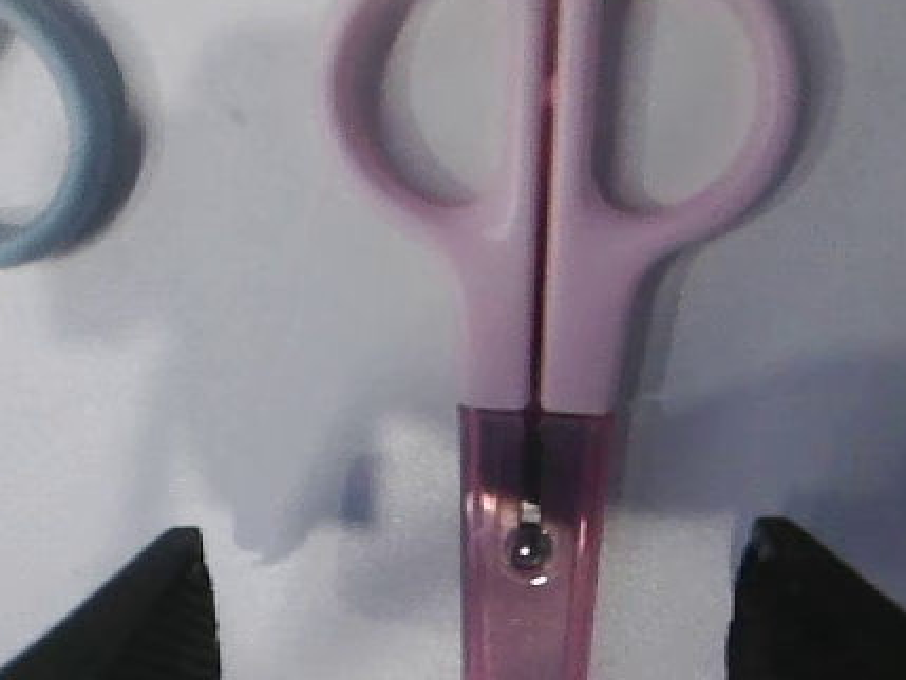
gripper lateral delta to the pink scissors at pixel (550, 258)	1 centimeter to the right
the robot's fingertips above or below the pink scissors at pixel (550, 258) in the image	below
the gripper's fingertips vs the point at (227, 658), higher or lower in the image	higher
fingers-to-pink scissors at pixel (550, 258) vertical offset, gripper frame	3 centimeters up
